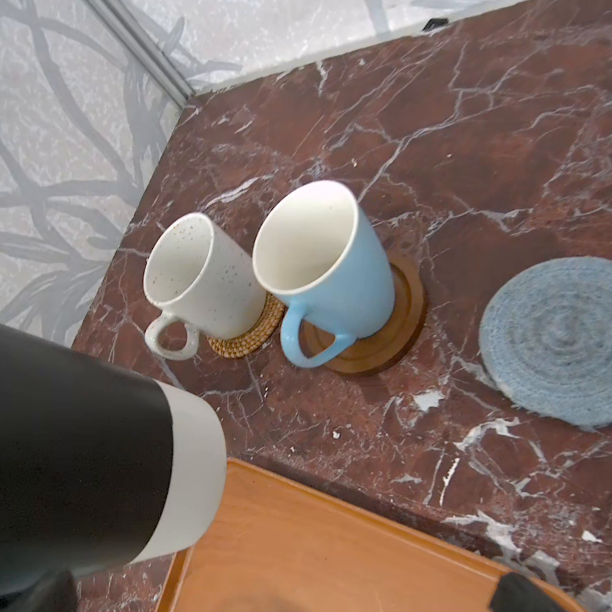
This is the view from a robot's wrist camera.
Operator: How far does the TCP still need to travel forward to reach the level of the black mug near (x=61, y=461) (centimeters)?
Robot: 4.2 cm
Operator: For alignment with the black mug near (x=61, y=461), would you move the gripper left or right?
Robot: left
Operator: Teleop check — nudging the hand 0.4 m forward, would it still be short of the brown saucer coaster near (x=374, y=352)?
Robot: no
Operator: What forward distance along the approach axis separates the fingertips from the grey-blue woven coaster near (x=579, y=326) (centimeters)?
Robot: 18.6 cm
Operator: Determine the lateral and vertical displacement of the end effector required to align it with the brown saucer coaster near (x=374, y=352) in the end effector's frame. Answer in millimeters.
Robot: 83 mm to the right, then 70 mm down
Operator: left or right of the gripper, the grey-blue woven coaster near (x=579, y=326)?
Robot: right
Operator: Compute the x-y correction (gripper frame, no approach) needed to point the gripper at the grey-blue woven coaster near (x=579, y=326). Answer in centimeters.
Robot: 19.7 cm to the right, then 2.3 cm down
